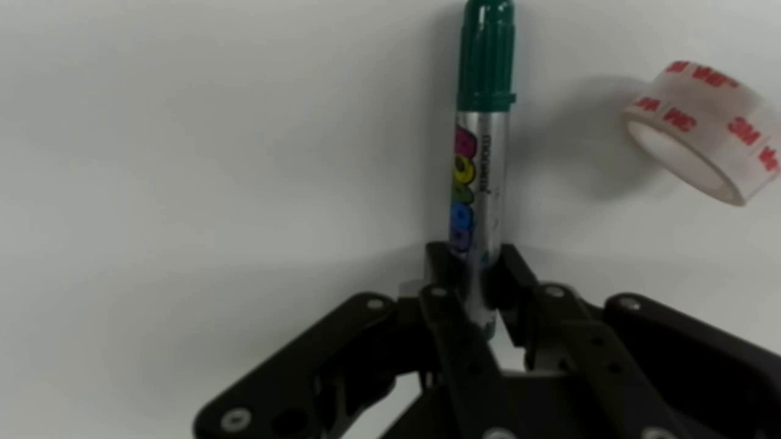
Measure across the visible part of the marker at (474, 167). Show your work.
Actual size ≈ 1.8 cm
Edges: (452, 166), (507, 170)
Size in pixels = √((507 - 452)² + (170 - 166)²) = 55 px
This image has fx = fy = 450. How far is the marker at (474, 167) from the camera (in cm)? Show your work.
Depth = focal length × actual size / size in pixels = 450 × 1.8 / 55 = 14.7 cm
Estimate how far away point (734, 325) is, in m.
0.183
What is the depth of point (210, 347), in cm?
18.7
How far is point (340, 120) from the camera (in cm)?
15.4
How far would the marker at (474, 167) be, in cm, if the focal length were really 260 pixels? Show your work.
Depth = focal length × actual size / size in pixels = 260 × 1.8 / 55 = 8.5 cm
